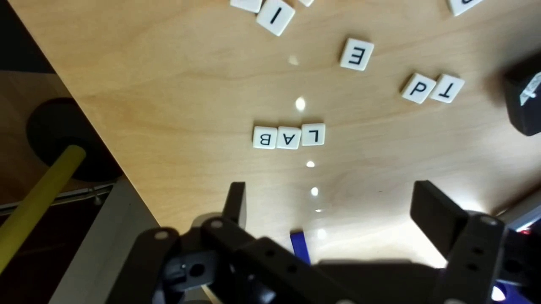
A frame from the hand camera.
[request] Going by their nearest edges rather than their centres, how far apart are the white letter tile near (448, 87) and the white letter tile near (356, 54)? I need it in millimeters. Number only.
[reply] 57
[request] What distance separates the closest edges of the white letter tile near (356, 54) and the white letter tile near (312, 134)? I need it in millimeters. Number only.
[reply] 47
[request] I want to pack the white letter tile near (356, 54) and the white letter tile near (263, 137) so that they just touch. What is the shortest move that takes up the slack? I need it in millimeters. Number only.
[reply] 68
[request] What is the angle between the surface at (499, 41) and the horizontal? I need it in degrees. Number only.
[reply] 0
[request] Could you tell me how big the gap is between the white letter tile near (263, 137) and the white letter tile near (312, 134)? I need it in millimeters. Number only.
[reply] 20
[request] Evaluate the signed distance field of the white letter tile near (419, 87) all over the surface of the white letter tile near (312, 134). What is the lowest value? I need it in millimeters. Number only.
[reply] 60
